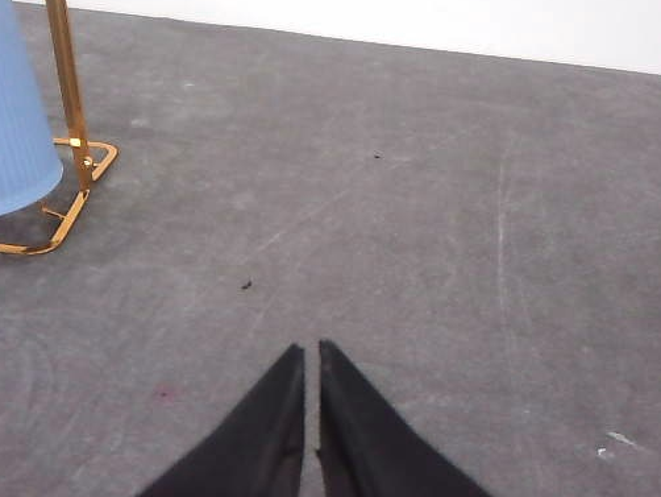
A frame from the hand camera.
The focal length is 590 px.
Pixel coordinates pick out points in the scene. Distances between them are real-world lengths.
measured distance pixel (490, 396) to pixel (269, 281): 4.9 inches
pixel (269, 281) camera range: 12.6 inches
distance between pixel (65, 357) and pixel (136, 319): 1.4 inches
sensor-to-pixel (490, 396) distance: 10.7 inches
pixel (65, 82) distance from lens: 12.5 inches
